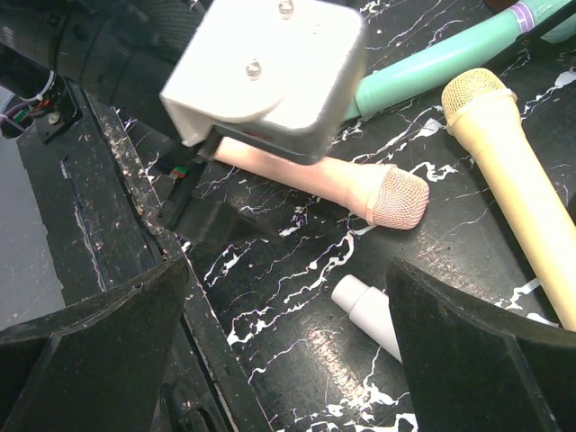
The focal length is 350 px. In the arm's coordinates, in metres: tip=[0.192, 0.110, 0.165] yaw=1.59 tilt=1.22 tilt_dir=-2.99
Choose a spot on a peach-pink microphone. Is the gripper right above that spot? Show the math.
Peach-pink microphone: at (387, 195)
Where the gripper would land: (344, 299)
Error right in the picture: about 0.038 m
Error up in the picture: about 0.069 m
Picture right, in the arm's axes = (cos(yaw), sin(yaw)) = (cos(1.59), sin(1.59)) = (-0.019, 1.000)
Picture up, in the arm's axes = (-sin(yaw), cos(yaw)) = (-1.000, -0.019)
Move = error right * picture right + error up * picture up = 0.038 * (-0.019, 1.000) + 0.069 * (-1.000, -0.019) = (-0.070, 0.037) m
New position = tip + move = (0.192, 0.110) + (-0.070, 0.037) = (0.122, 0.147) m
Distance to move = sqrt((-0.070)^2 + 0.037^2) = 0.079 m
Lined up (within 0.02 m)? 0.079 >= 0.02, so no
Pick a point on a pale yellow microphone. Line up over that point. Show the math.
Pale yellow microphone: at (481, 110)
Where the gripper would land: (344, 299)
Error right in the picture: about 0.107 m
Error up in the picture: about 0.125 m
Picture right, in the arm's axes = (cos(yaw), sin(yaw)) = (cos(1.59), sin(1.59)) = (-0.019, 1.000)
Picture up, in the arm's axes = (-sin(yaw), cos(yaw)) = (-1.000, -0.019)
Move = error right * picture right + error up * picture up = 0.107 * (-0.019, 1.000) + 0.125 * (-1.000, -0.019) = (-0.127, 0.105) m
New position = tip + move = (0.192, 0.110) + (-0.127, 0.105) = (0.065, 0.215) m
Distance to move = sqrt((-0.127)^2 + 0.105^2) = 0.165 m
Lined up already (within 0.02 m)? 0.165 >= 0.02, so no
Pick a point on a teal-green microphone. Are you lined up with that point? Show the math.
Teal-green microphone: at (433, 67)
Where the gripper would land: (344, 299)
Error right in the picture: about 0.084 m
Error up in the picture: about 0.182 m
Picture right, in the arm's axes = (cos(yaw), sin(yaw)) = (cos(1.59), sin(1.59)) = (-0.019, 1.000)
Picture up, in the arm's axes = (-sin(yaw), cos(yaw)) = (-1.000, -0.019)
Move = error right * picture right + error up * picture up = 0.084 * (-0.019, 1.000) + 0.182 * (-1.000, -0.019) = (-0.184, 0.081) m
New position = tip + move = (0.192, 0.110) + (-0.184, 0.081) = (0.008, 0.191) m
Distance to move = sqrt((-0.184)^2 + 0.081^2) = 0.201 m
Lined up (within 0.02 m)? 0.201 >= 0.02, so no
